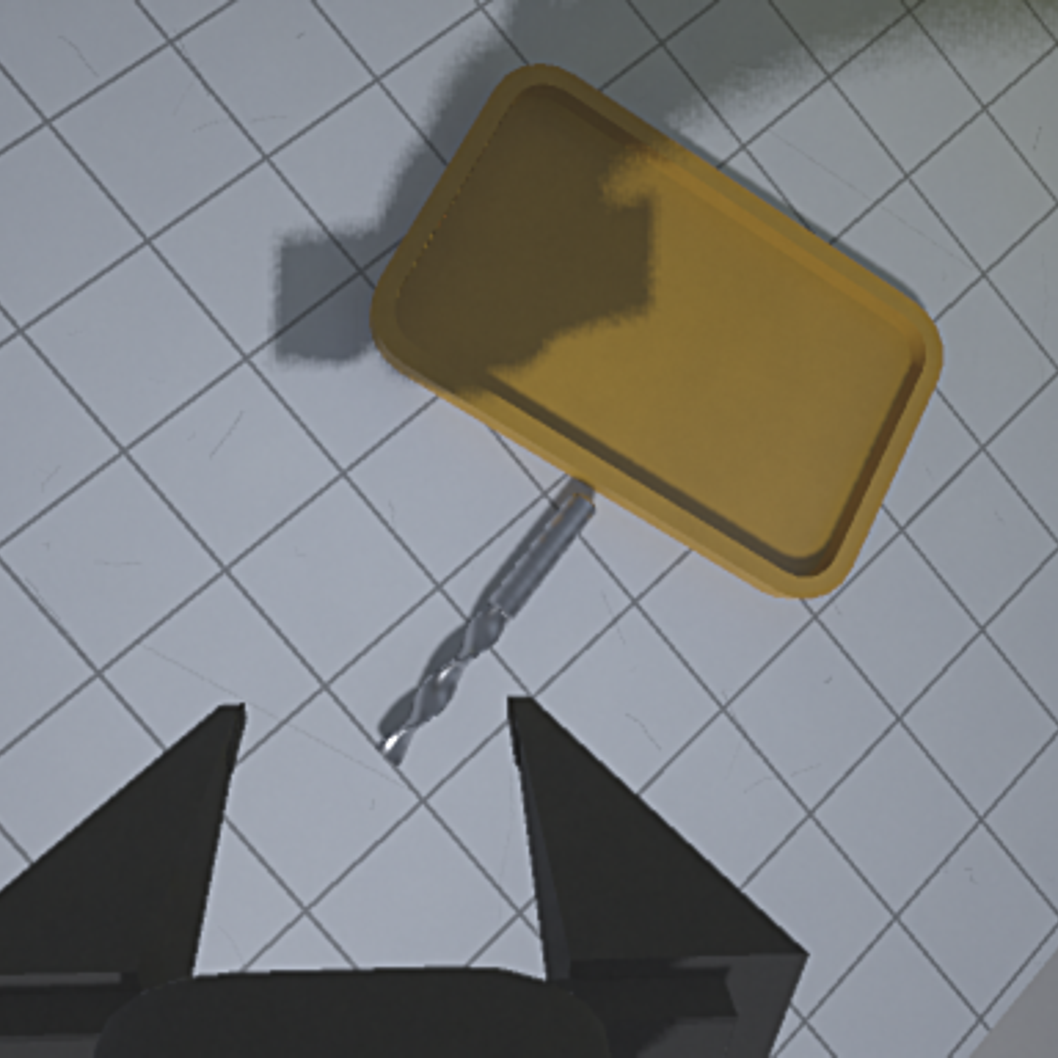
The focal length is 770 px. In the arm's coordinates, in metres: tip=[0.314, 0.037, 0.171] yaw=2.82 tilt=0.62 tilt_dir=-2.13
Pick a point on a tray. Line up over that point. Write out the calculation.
Tray: pixel (659, 334)
Spot straight below the gripper: (345, 663)
Error right in the picture ~ 0.116 m
Error up in the picture ~ 0.114 m
Picture right, in the arm's axes = (cos(yaw), sin(yaw)) = (cos(2.82), sin(2.82)) = (-0.949, 0.316)
Picture up, in the arm's axes = (-sin(yaw), cos(yaw)) = (-0.316, -0.949)
Move = error right * picture right + error up * picture up = 0.116 * (-0.949, 0.316) + 0.114 * (-0.316, -0.949) = (-0.146, -0.072) m
New position = tip + move = (0.314, 0.037) + (-0.146, -0.072) = (0.168, -0.035) m
Distance to move = sqrt((-0.146)**2 + (-0.072)**2) = 0.163 m
Lined up to begin with (within 0.02 m)? 0.163 >= 0.02, so no
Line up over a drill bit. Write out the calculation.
Drill bit: pixel (491, 621)
Spot straight below the gripper: (345, 663)
Error right in the picture ~ 0.048 m
Error up in the picture ~ 0.013 m
Picture right, in the arm's axes = (cos(yaw), sin(yaw)) = (cos(2.82), sin(2.82)) = (-0.949, 0.316)
Picture up, in the arm's axes = (-sin(yaw), cos(yaw)) = (-0.316, -0.949)
Move = error right * picture right + error up * picture up = 0.048 * (-0.949, 0.316) + 0.013 * (-0.316, -0.949) = (-0.050, 0.003) m
New position = tip + move = (0.314, 0.037) + (-0.050, 0.003) = (0.264, 0.040) m
Distance to move = sqrt((-0.050)**2 + 0.003**2) = 0.050 m
Lined up to begin with (within 0.02 m)? 0.050 >= 0.02, so no
